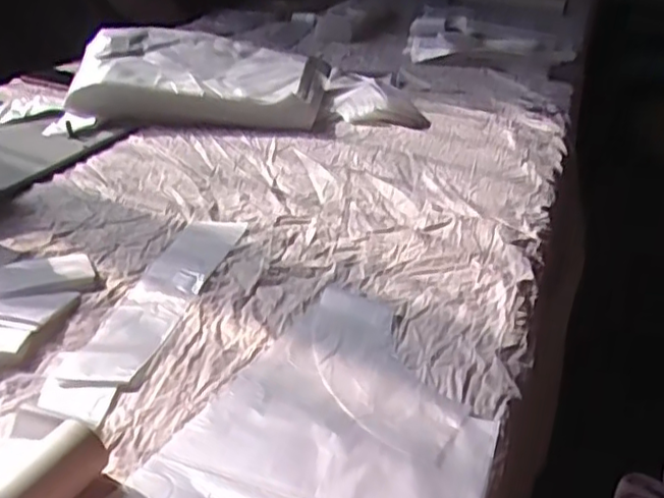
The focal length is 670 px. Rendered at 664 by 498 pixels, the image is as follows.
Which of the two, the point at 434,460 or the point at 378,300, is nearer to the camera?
the point at 434,460

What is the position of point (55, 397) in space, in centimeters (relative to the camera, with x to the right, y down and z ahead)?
(-20.3, 10.9, 49.0)

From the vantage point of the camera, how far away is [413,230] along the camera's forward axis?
719 mm

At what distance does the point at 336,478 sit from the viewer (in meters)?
0.427

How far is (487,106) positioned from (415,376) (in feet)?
2.226

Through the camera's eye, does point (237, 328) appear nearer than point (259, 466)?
No

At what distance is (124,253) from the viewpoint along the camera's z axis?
672 mm

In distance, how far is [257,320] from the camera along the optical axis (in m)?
0.576

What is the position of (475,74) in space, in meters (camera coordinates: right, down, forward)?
(0.272, -0.331, 1.271)

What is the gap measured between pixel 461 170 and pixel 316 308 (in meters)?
0.359

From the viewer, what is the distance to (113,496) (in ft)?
1.354

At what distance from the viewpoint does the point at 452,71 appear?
4.224ft

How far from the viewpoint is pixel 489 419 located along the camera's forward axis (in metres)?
0.475

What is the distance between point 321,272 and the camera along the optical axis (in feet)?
2.103

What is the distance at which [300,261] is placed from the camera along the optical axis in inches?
26.05

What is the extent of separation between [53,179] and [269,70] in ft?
1.283

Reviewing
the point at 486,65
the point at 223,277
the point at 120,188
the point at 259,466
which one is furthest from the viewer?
the point at 486,65

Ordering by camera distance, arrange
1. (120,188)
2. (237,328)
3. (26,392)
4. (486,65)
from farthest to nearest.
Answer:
(486,65) > (120,188) > (237,328) > (26,392)

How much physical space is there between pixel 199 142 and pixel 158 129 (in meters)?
0.079

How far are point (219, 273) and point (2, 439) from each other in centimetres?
24.0

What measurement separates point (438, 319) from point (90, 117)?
657 millimetres

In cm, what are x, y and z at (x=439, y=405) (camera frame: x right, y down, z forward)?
(7.8, 11.4, 48.5)

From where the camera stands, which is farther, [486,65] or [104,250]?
[486,65]
